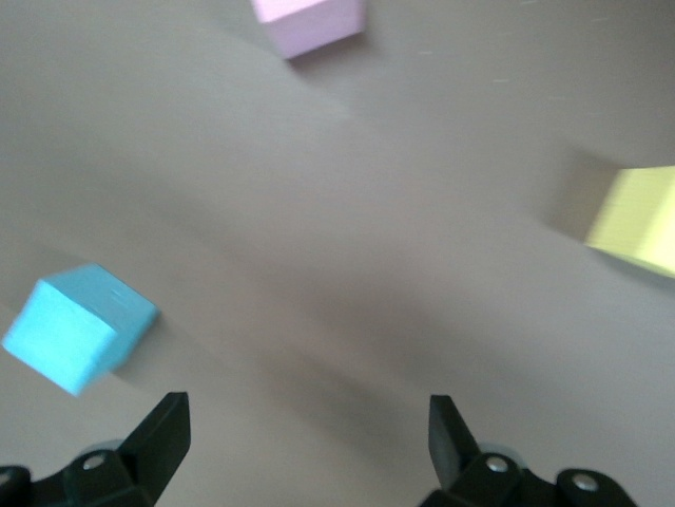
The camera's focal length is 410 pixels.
Input: I'd like to know the vertical offset, gripper frame, from my fingers' line to the blue block. I need it in m.
Output: 0.003 up
Input: Tell me the along-axis distance from the gripper's tips to the blue block. I need it in m.
Output: 0.114
Input: Need the left-right offset of the blue block wrt the fingertips. I need it in m.
Output: 0.163 left
